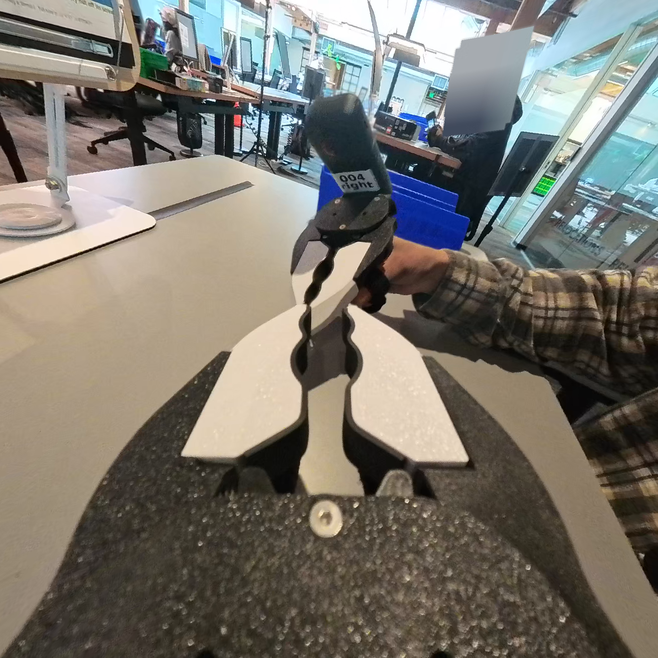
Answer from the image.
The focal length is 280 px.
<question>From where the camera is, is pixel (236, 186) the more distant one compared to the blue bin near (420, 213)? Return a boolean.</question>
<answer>true</answer>
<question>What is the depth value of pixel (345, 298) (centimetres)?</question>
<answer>Around 22 centimetres.</answer>
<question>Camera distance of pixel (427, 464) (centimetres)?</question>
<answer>6 centimetres from the camera.</answer>
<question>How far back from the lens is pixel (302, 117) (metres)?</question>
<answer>Maybe 3.75 metres.</answer>
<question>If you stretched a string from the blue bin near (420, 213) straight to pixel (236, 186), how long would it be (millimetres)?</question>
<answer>They're about 390 millimetres apart.</answer>
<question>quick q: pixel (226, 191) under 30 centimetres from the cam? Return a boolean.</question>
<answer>false</answer>
